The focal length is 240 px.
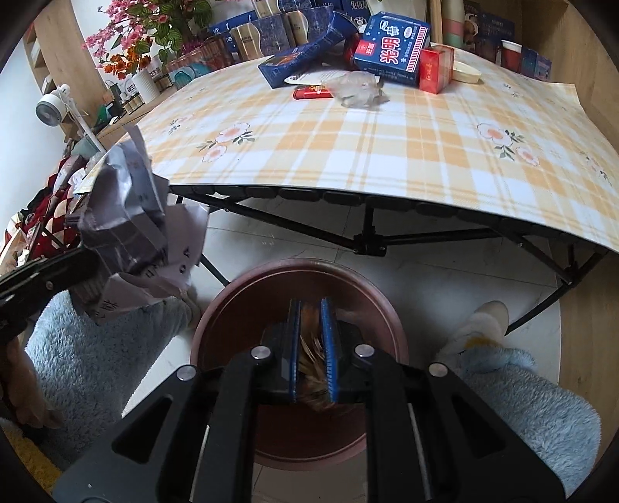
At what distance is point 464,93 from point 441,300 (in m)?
0.515

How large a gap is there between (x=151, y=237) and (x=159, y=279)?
2.5 cm

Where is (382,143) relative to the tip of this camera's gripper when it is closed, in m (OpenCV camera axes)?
(0.055, -0.117, 0.036)

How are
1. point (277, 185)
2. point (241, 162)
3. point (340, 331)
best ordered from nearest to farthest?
point (340, 331) < point (277, 185) < point (241, 162)

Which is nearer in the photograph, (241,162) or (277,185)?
(277,185)

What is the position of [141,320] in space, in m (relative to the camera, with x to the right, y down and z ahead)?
(-0.351, 0.151, 0.389)

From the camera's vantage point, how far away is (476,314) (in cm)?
45.3

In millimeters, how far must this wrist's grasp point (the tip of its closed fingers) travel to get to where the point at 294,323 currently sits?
34

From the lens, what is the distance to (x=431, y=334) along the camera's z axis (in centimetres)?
52.3

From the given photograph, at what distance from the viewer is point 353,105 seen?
0.682ft

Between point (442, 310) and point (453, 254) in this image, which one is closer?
point (442, 310)

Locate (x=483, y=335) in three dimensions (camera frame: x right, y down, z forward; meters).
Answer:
(0.357, 0.180, 0.369)

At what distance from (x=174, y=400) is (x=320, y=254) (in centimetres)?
67.3

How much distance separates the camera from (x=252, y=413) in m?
0.054

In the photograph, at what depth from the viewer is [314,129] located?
19.3cm

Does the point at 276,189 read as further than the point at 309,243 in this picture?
No

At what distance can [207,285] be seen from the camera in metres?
0.732

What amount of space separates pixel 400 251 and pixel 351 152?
56.2 centimetres

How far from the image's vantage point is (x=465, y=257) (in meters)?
0.610

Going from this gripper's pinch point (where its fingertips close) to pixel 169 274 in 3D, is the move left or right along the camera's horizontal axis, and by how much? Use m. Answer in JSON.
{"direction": "left", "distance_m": 0.085}

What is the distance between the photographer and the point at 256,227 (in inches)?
32.50

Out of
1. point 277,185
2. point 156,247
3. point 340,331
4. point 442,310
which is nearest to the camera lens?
point 340,331

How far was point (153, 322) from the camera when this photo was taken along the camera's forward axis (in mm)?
422

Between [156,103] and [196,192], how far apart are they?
1.045 meters

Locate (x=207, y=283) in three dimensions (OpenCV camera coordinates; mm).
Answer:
(-338, 117, 736)

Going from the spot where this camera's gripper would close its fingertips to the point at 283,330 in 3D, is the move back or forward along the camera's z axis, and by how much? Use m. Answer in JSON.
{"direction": "back", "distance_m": 0.035}

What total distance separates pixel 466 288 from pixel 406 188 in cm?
59.0
